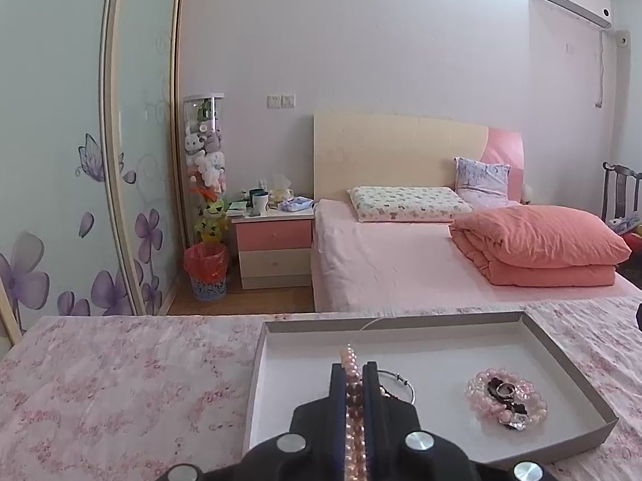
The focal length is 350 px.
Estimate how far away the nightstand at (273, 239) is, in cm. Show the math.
Real span ≈ 45.7 cm
Endpoints: (272, 209), (276, 286)
Apparent span = √((276 - 272)² + (286 - 209)²) = 77 px
Distance from the camera = focal length · real span / apparent span = 350 · 45.7 / 77 = 207.7 cm
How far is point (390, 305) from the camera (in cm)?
110.5
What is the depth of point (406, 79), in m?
1.964
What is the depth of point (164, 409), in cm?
29.2
